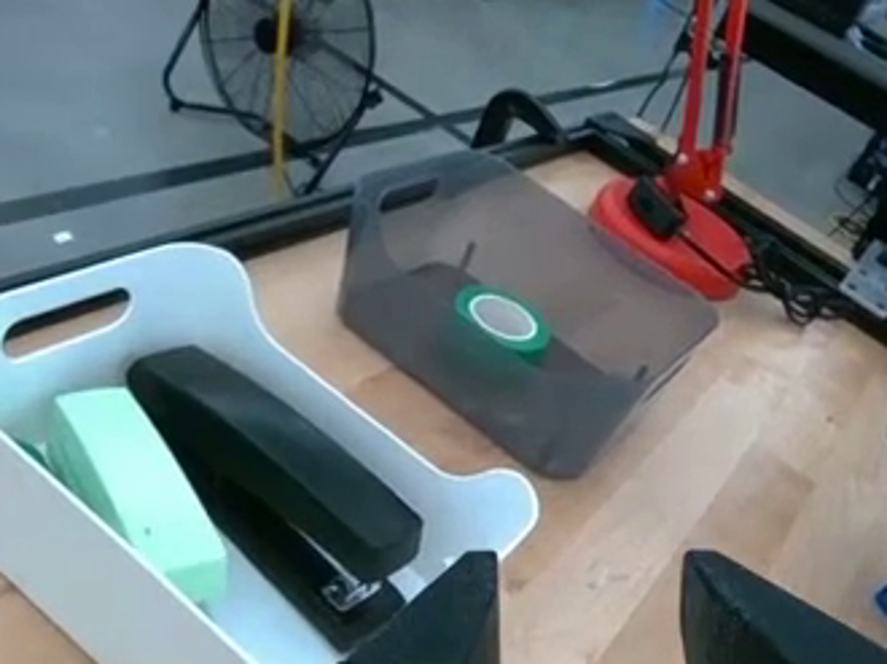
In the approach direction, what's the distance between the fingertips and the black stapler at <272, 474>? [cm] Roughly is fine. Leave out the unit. 21
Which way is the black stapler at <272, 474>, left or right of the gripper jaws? left
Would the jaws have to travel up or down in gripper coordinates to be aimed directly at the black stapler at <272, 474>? down
